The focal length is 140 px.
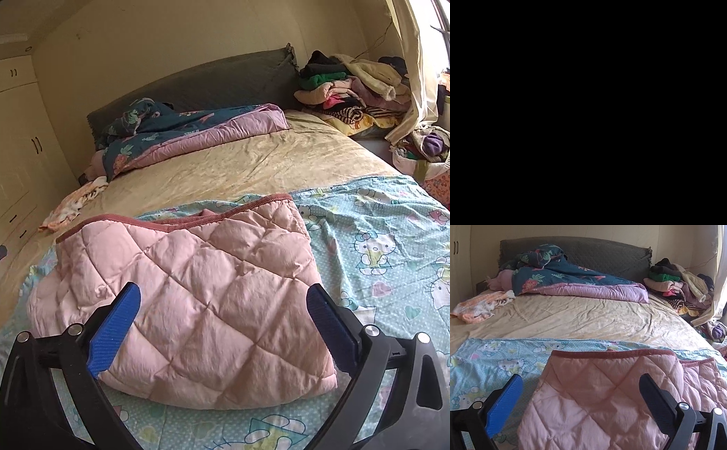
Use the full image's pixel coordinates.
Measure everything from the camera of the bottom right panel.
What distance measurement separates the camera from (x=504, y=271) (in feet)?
3.798

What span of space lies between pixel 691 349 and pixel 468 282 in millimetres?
3020

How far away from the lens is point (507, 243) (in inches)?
56.74

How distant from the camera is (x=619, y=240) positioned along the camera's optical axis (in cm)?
171.6

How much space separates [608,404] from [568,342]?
1.143ft

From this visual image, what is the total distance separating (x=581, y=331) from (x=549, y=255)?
3.042 feet

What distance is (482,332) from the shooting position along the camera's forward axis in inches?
21.79

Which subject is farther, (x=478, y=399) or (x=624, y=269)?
(x=624, y=269)

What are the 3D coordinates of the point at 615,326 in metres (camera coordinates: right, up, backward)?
(0.140, 0.055, -0.737)

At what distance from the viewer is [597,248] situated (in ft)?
5.375

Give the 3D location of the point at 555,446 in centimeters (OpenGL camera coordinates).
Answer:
(-4.6, -16.2, -16.3)

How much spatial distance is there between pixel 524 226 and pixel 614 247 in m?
1.346

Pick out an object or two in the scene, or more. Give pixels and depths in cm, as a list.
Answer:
- bed (580,318): 76.5 cm

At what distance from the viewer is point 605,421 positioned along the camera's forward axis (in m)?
0.207

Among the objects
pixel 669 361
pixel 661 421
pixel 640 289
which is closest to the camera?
pixel 661 421

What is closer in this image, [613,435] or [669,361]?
[613,435]

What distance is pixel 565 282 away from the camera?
3.493ft

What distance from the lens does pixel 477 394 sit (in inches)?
11.23
